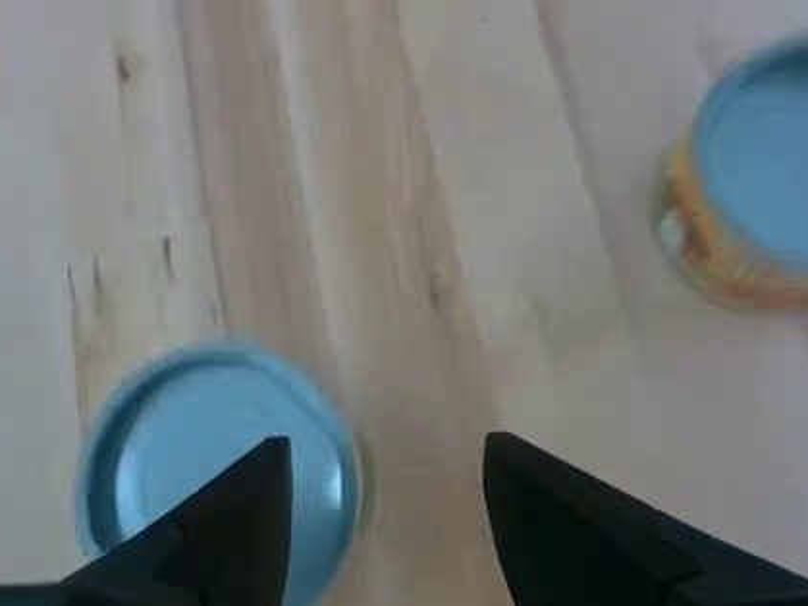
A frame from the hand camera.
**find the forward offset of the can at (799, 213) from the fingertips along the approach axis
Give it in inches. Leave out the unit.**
2.4

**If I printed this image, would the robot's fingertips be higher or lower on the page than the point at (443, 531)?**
higher

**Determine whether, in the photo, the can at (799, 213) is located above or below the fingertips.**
above

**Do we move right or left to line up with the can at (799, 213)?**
right

